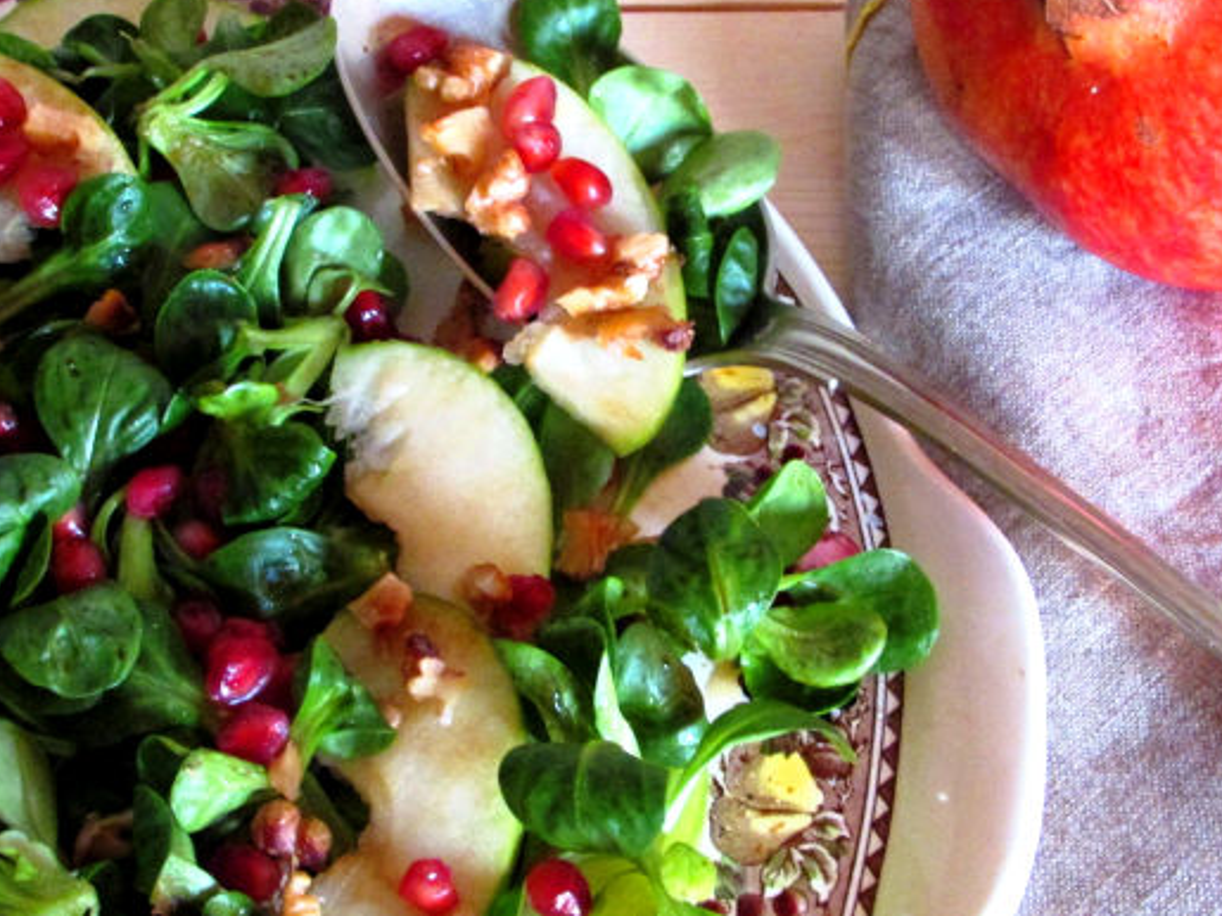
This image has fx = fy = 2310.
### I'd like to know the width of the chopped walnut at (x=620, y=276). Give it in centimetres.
approx. 0.8 centimetres

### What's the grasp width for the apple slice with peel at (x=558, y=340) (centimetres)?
approx. 3.0 centimetres

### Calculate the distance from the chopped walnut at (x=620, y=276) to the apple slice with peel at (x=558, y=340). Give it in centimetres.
approx. 1.4 centimetres

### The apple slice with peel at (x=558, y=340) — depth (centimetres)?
approx. 36.4 centimetres

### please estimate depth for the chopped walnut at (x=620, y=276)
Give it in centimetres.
approx. 36.5 centimetres

